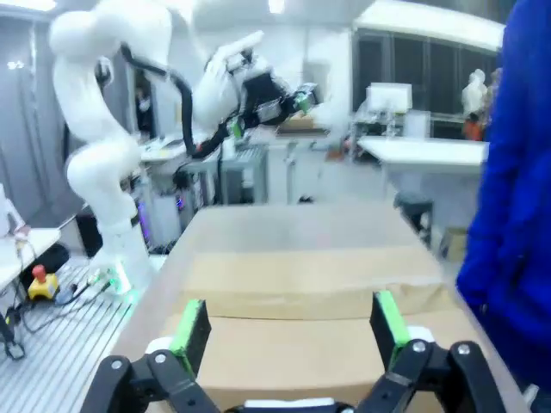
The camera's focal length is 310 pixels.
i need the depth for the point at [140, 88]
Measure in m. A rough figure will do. 4.88 meters
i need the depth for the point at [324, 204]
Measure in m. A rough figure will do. 0.95 meters
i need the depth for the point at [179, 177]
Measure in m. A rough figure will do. 2.15 meters
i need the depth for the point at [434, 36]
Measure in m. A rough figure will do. 4.58 meters
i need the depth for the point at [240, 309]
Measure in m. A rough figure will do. 0.34 meters
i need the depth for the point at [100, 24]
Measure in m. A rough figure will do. 0.48 meters
